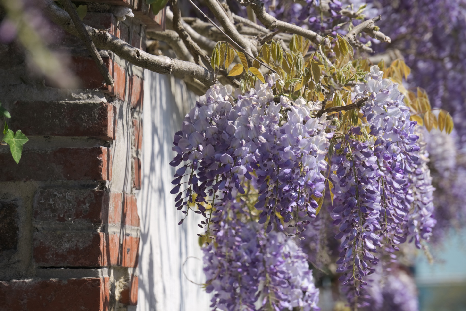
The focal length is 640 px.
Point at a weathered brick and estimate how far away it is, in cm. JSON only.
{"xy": [64, 119], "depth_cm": 107.8}
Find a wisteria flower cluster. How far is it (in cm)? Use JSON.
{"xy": [378, 183], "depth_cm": 112.3}
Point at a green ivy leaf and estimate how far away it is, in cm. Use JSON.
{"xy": [15, 143], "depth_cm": 101.8}
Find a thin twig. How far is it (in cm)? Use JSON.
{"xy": [344, 107], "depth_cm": 108.5}
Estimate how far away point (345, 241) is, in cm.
110.2
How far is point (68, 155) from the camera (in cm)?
107.6
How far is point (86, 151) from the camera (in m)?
1.078
